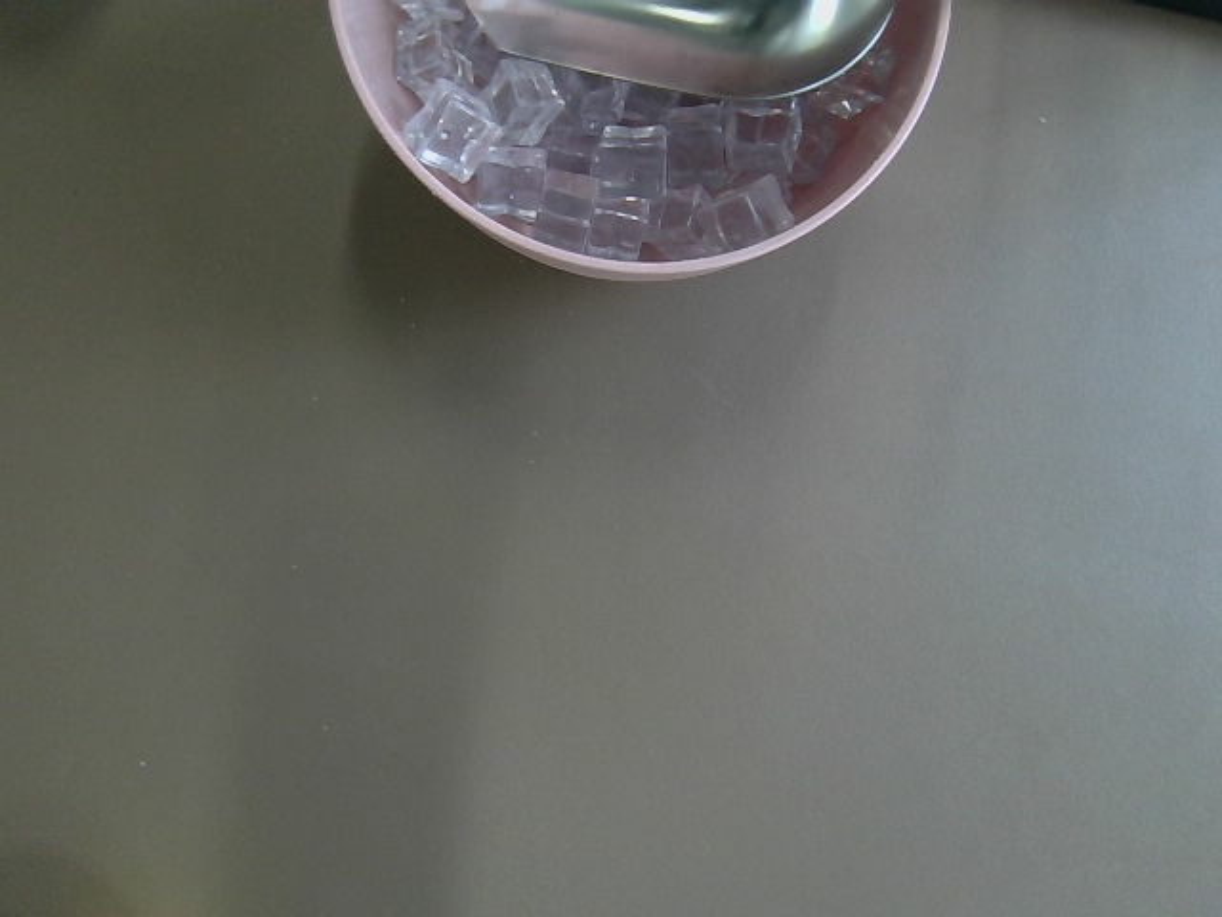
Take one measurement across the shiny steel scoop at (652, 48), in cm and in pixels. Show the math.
Real span ≈ 12.6 cm
Edges: (501, 48), (867, 48)
Span in pixels = 867 - 501 = 366 px
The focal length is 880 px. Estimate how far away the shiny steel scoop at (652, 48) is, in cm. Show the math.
Distance = focal length * real span / span in pixels = 880 * 12.6 / 366 = 30.3 cm
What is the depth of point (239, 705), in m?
0.350
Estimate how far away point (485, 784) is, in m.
0.353
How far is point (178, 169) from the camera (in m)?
0.363
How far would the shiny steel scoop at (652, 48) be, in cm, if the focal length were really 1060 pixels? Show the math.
Distance = focal length * real span / span in pixels = 1060 * 12.6 / 366 = 36.5 cm
